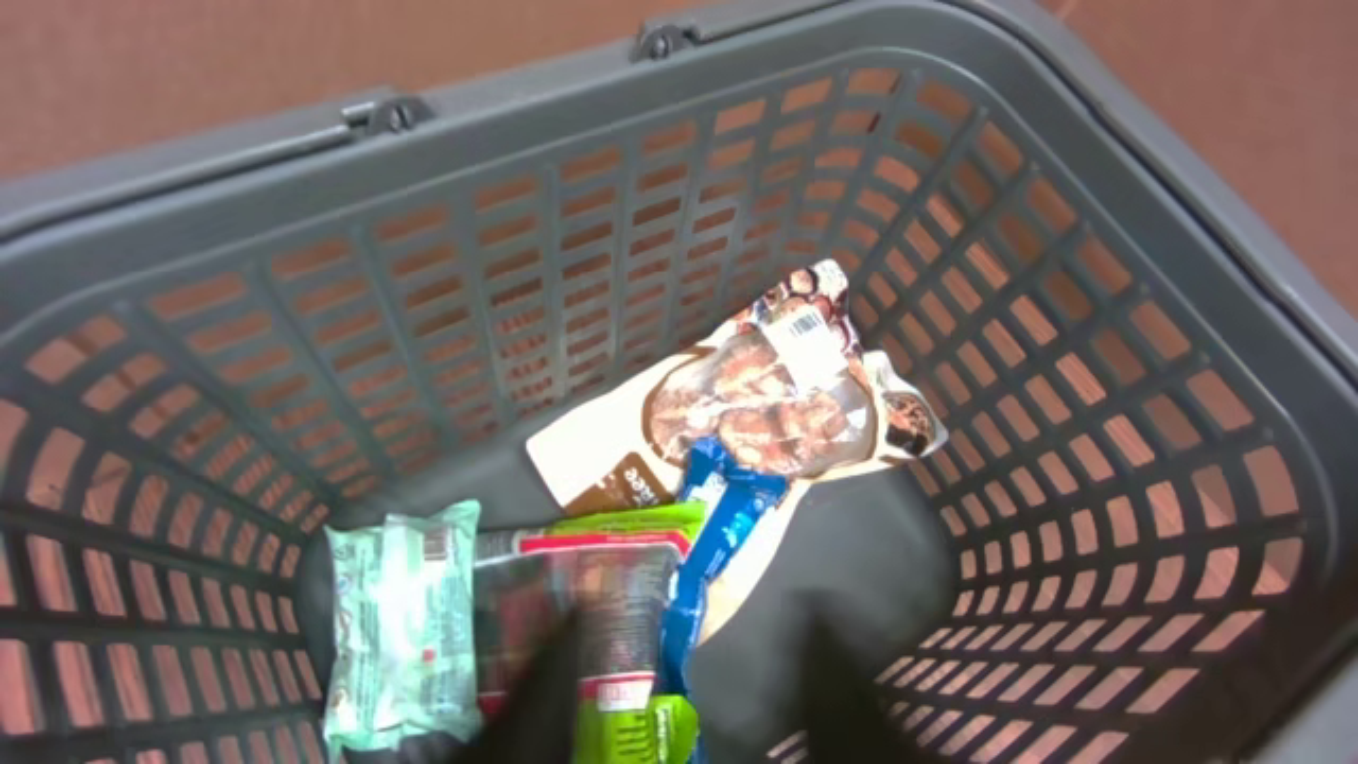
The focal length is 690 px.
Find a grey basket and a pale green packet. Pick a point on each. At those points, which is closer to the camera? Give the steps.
Grey basket: pixel (327, 289), depth ≈ 25.4 cm
Pale green packet: pixel (404, 678), depth ≈ 34.1 cm
Compare the depths: 25.4 < 34.1
Answer: grey basket
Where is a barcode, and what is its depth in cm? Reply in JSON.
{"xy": [436, 540], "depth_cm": 37.9}
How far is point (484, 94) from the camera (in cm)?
22.5
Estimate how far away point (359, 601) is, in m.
0.355
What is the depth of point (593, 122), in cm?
24.8
